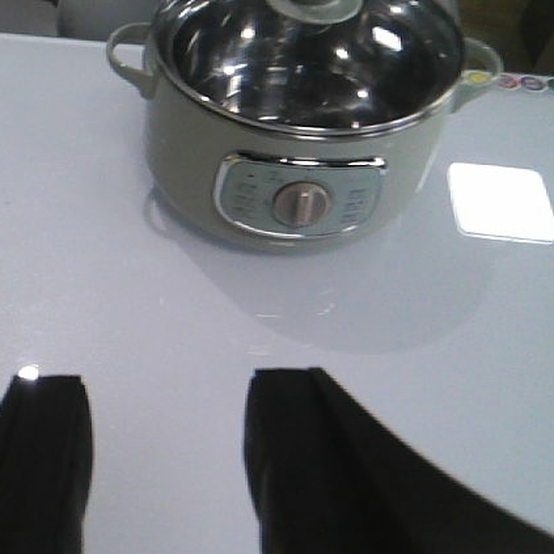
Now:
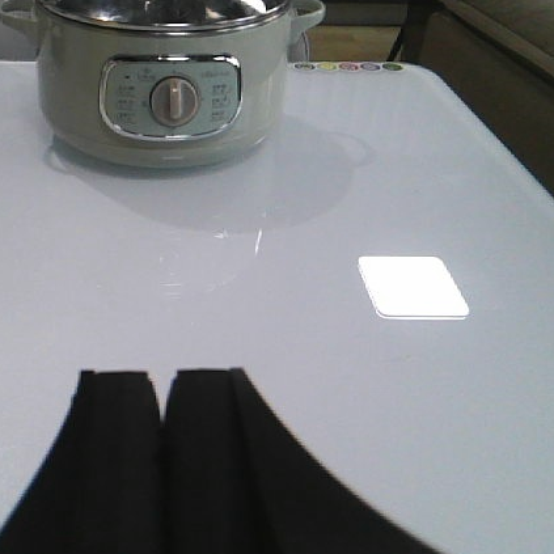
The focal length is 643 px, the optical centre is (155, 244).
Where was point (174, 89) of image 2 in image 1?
[304, 194]
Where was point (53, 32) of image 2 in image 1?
[168, 101]
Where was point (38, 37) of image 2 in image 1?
[151, 89]
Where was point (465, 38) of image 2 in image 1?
out of view
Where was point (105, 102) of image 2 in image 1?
[220, 193]
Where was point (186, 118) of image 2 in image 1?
[312, 221]
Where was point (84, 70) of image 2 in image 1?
[200, 153]
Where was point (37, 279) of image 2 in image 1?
[131, 404]
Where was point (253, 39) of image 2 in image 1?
[408, 136]
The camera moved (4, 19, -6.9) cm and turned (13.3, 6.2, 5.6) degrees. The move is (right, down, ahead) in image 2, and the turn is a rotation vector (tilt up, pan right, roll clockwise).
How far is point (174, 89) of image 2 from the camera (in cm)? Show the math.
Match in image 1: (304, 194)
Lens distortion: small
With the camera's turn undone = (304, 194) rotated by (-13.3, -6.2, -5.6) degrees = (235, 333)
Disparity in y = 333 - 89 = 244 px
Pixels from centre = 333 - 244 = 89 px
Depth = (focal length * move down - pixels from centre * move ahead) / disparity = (643 * 19 - 89 * (-6.9)) / 244 = (12217 - (-614.1)) / 244 = 12831.1 / 244 = 52.6 cm
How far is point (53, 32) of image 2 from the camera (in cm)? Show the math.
Match in image 1: (168, 101)
Lens distortion: small
With the camera's turn undone = (168, 101) rotated by (-13.3, -6.2, -5.6) degrees = (92, 255)
Disparity in y = 255 - 32 = 223 px
Pixels from centre = 255 - 244 = 11 px
Depth = (focal length * move down - pixels from centre * move ahead) / disparity = (643 * 19 - 11 * (-6.9)) / 223 = (12217 - (-75.9)) / 223 = 12292.9 / 223 = 55.1 cm
